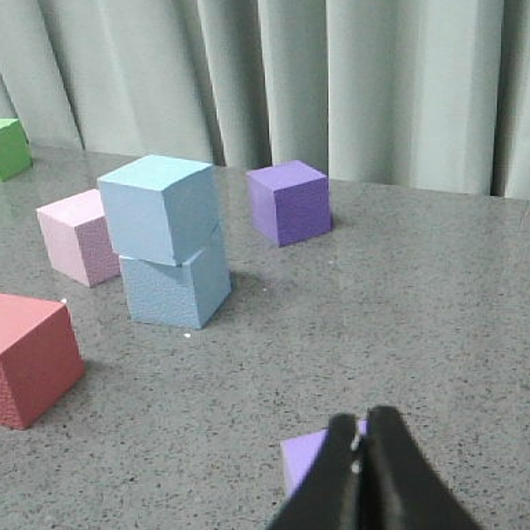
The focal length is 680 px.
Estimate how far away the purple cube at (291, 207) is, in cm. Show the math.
Real size ≈ 8.1 cm
Edge pixels: (285, 163), (296, 242)
Size in pixels = √((296 − 285)² + (242 − 163)²) = 80 px
Depth = focal length × real size / size in pixels = 680 × 8.1 / 80 = 68.8 cm
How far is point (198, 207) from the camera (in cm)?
52.0
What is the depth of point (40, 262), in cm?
64.4
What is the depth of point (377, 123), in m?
0.795
